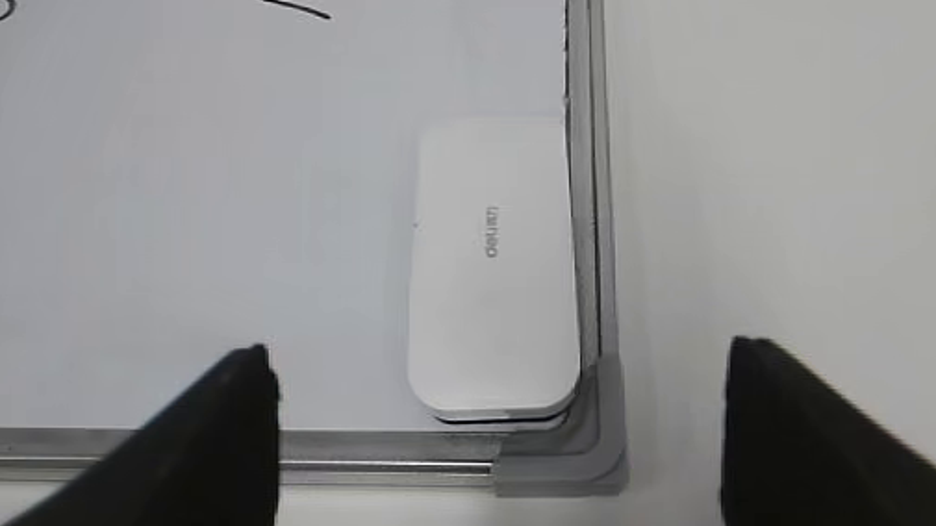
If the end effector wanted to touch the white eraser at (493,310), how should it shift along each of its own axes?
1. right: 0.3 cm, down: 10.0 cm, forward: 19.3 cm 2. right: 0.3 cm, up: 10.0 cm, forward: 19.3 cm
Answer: 1.
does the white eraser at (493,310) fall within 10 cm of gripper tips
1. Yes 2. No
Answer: 2.
